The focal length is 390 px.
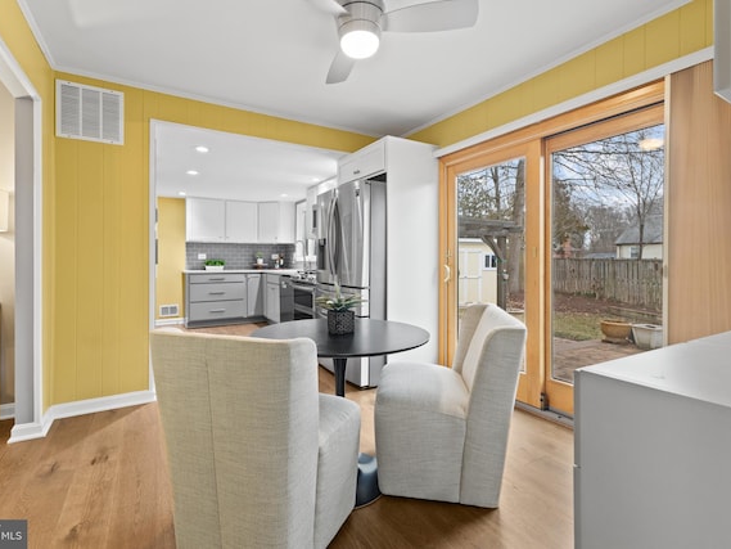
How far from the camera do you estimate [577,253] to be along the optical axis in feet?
8.96

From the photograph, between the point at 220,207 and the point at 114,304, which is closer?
the point at 114,304

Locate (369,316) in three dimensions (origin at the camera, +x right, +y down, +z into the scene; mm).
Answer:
(29, 376, 3487)

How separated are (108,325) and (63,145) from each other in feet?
4.32

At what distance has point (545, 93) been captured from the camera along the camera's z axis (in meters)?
2.75

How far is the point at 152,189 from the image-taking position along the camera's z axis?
2.99m

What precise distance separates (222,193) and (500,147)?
4938 millimetres

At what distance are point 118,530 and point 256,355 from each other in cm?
111

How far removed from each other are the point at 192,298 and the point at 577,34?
608 cm

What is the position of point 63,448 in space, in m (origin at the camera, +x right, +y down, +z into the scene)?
(-1.79, 1.03, 2.25)

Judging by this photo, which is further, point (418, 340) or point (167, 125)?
point (167, 125)

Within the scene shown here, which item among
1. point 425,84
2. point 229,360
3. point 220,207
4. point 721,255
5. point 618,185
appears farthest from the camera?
point 220,207

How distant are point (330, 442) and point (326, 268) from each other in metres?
2.73

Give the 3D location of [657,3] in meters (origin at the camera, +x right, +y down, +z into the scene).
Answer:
(1.50, -1.40, 2.09)

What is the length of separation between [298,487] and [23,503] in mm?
1457

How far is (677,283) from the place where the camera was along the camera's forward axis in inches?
82.3

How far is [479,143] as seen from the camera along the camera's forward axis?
10.6 feet

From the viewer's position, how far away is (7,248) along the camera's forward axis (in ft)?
8.76

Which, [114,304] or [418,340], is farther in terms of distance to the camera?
[114,304]

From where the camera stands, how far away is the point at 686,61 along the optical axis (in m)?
2.01

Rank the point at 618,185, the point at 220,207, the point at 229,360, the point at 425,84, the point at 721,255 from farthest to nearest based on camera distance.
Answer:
the point at 220,207, the point at 425,84, the point at 618,185, the point at 721,255, the point at 229,360

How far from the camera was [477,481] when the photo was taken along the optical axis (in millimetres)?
1753

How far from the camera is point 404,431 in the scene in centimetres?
178
